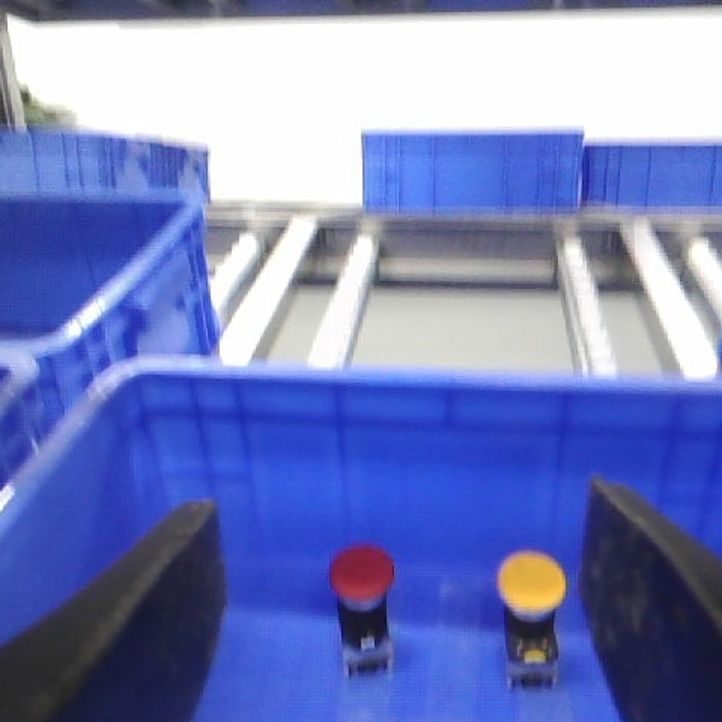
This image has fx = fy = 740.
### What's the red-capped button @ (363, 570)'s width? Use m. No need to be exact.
Looks like 0.04 m.

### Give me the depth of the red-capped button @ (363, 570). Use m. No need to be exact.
Roughly 0.43 m.

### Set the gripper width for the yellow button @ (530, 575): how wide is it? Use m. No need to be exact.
I'd estimate 0.04 m.

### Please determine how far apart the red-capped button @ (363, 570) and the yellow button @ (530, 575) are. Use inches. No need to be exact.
Looks like 4 in.

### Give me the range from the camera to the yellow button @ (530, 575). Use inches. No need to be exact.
About 17 in from the camera.

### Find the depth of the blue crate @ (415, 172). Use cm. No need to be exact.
145 cm, roughly.

